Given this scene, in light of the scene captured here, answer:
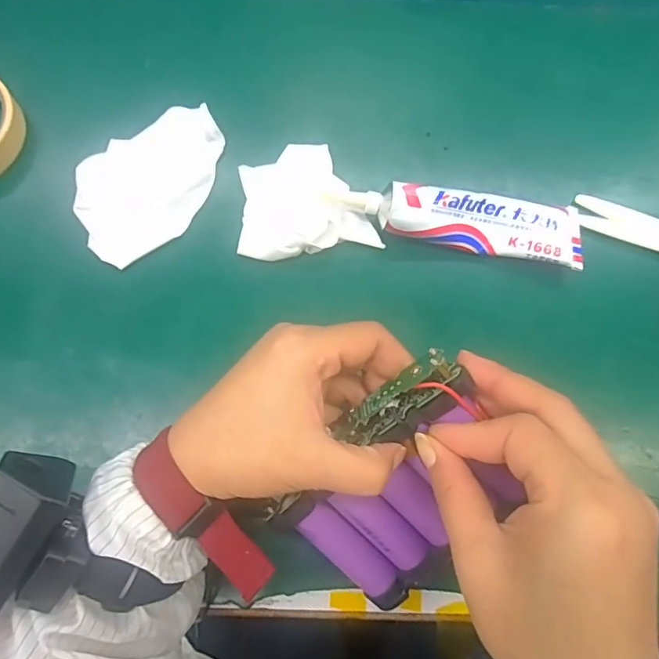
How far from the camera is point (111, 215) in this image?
0.327m

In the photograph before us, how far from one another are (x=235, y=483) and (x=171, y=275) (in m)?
0.168

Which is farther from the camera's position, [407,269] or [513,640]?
[407,269]

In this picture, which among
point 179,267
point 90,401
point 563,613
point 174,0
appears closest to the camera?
point 563,613

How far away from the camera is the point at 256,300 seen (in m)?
0.320

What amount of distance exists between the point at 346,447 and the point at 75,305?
21.1cm

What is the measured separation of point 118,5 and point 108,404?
0.323 m

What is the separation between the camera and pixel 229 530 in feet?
0.710

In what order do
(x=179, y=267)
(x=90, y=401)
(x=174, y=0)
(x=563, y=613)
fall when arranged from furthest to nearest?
(x=174, y=0), (x=179, y=267), (x=90, y=401), (x=563, y=613)

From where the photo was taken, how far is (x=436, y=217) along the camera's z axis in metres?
0.324

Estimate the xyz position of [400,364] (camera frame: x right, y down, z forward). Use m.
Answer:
(0.033, 0.017, 0.232)

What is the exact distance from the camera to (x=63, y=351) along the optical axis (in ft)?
0.982

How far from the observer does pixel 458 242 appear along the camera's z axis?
1.101 feet

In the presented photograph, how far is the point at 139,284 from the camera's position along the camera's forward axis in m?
0.319

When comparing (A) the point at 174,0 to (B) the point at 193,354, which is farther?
(A) the point at 174,0

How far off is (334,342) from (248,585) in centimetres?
11.4

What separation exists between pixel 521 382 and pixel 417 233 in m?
0.148

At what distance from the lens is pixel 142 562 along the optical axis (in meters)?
0.199

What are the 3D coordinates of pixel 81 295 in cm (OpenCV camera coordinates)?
(-16.1, -2.2, 31.2)

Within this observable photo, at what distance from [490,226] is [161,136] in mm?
235

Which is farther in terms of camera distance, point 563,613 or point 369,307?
point 369,307

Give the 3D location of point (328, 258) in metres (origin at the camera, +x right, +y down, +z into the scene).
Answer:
(-0.001, -0.048, 0.336)

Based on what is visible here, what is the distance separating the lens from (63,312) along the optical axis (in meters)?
0.307
